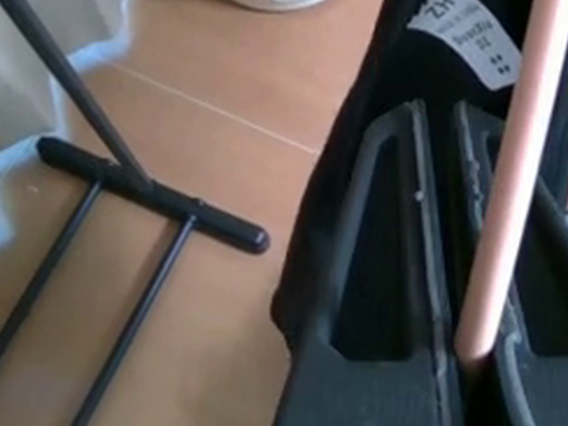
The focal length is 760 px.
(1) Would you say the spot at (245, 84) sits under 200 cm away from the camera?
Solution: Yes
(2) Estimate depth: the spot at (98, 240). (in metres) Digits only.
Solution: 1.254
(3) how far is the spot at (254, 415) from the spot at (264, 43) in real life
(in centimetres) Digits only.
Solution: 63.7
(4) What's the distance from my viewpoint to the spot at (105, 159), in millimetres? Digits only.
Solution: 1282
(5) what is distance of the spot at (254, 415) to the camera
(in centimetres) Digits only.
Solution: 113.3
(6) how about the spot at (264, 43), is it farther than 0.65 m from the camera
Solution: Yes
